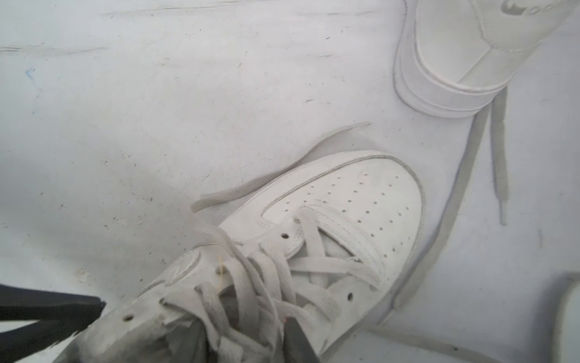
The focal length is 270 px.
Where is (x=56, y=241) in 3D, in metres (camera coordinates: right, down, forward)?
(-0.189, 0.045, 0.188)

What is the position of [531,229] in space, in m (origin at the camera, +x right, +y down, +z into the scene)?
(0.175, 0.033, 0.235)

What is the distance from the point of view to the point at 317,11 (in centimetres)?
29.8

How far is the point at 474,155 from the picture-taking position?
0.828 ft

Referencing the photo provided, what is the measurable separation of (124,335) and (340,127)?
214 millimetres

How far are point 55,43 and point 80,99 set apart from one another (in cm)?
8.6

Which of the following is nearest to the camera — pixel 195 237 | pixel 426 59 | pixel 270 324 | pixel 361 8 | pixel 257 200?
pixel 270 324

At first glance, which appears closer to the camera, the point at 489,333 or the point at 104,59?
the point at 489,333

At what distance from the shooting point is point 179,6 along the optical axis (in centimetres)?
28.7

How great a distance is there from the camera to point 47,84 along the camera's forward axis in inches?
9.34

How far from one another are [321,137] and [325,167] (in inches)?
2.68

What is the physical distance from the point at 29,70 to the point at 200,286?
0.318 meters

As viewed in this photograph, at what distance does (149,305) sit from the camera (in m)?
0.091

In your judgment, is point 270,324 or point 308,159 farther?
point 308,159

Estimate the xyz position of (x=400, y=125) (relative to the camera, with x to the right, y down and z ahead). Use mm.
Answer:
(93, -45, 256)

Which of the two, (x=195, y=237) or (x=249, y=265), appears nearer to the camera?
(x=249, y=265)

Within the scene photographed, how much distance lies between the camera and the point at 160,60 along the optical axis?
10.20 inches

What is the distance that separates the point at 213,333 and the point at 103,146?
0.213 metres

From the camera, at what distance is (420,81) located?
9.29 inches

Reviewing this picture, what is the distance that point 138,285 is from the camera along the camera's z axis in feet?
0.611

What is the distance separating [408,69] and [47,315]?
27.7cm

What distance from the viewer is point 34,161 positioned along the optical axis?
0.208 meters

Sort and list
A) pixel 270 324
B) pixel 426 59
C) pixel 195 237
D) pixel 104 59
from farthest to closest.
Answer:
pixel 104 59 → pixel 426 59 → pixel 195 237 → pixel 270 324
